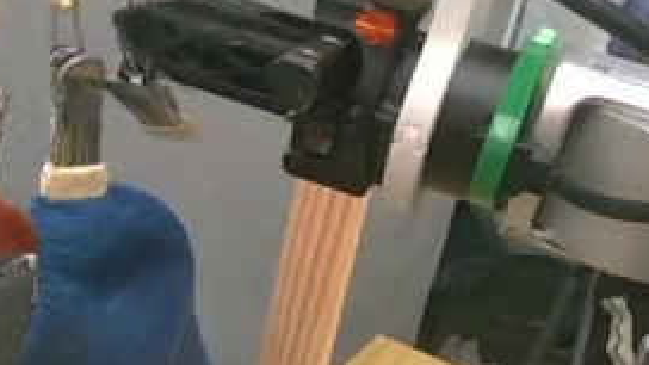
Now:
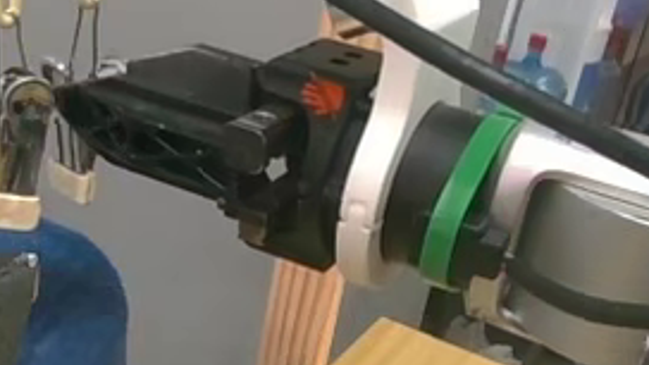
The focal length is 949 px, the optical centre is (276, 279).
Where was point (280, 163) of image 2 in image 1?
moved
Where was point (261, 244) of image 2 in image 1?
moved
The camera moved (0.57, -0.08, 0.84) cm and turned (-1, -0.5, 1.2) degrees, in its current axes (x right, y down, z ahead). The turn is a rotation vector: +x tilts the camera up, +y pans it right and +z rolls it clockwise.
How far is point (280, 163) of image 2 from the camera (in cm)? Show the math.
In image 1: it moved, so can't triangulate
Depth by eye ≈ 25.9 cm
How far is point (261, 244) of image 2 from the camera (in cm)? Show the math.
In image 1: it moved, so can't triangulate
Depth by eye ≈ 27.6 cm
